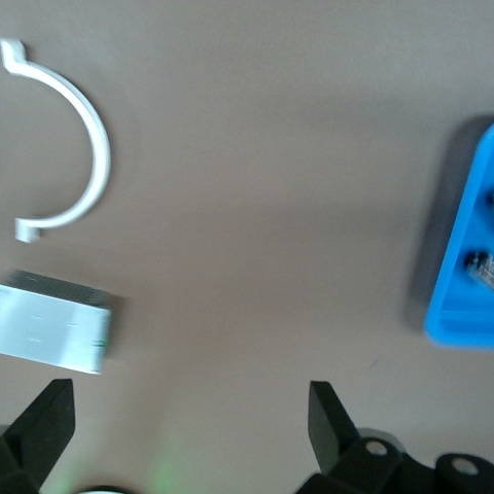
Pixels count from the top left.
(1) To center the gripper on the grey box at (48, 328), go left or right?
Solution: Left.
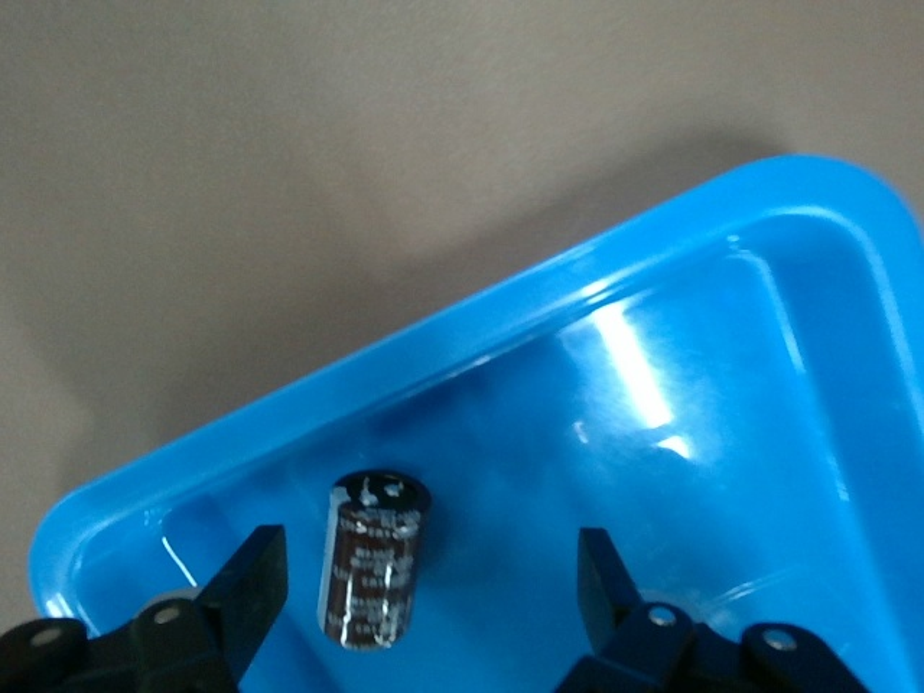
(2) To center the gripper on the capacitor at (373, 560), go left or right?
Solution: Left.
